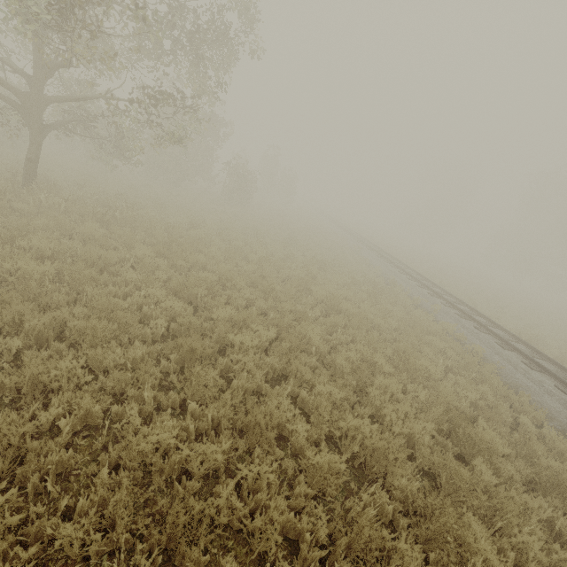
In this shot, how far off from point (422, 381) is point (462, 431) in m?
1.74

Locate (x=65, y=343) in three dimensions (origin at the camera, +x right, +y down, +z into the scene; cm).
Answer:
(-364, 100, 473)

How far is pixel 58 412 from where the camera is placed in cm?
356

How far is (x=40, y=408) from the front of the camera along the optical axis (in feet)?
12.1

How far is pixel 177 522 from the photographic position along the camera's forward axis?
281 cm

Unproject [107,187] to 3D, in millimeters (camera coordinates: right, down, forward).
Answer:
(-8515, -4654, 13727)

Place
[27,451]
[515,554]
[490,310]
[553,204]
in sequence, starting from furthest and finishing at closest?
[553,204] → [490,310] → [515,554] → [27,451]

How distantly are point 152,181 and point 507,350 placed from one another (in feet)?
76.9

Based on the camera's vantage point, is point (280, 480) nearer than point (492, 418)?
Yes

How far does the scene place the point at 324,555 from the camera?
10.9ft

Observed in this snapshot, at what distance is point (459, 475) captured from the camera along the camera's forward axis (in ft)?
14.2

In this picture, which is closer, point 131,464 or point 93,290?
point 131,464

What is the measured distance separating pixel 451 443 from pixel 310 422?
280 cm

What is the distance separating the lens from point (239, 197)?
77.4ft

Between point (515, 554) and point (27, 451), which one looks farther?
point (515, 554)

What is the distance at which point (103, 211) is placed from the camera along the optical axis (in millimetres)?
11250

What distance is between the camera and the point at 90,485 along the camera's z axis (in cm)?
294

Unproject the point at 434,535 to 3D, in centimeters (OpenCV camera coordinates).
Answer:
(194, 325, 365)

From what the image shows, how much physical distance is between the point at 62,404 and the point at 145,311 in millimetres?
2699

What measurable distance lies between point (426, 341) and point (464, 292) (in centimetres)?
1381

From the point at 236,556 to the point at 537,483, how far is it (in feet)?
18.7

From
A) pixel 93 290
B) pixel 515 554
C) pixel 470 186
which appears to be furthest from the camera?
pixel 470 186
